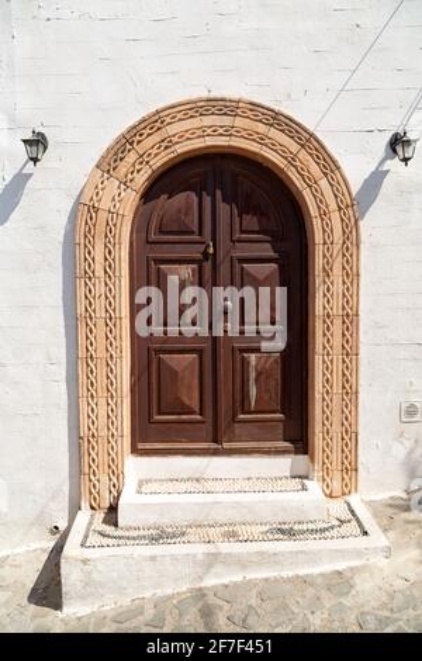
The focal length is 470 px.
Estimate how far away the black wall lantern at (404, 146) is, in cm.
349.2
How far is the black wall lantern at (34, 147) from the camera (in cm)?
342.4
